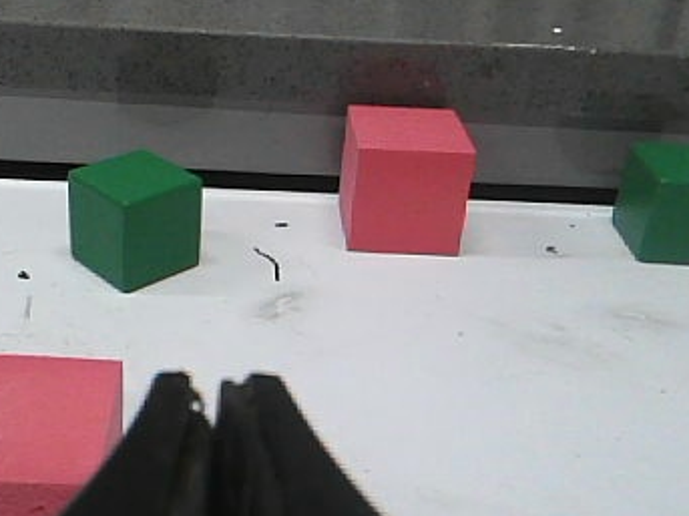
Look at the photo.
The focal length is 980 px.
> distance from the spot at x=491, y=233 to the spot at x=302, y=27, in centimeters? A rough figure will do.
16 cm
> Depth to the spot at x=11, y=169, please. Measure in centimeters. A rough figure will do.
56 cm
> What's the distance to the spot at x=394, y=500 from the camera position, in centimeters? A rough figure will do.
36 cm
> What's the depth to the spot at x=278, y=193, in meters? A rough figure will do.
0.57 m
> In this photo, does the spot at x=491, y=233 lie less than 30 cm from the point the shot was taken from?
no
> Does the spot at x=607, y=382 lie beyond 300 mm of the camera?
yes
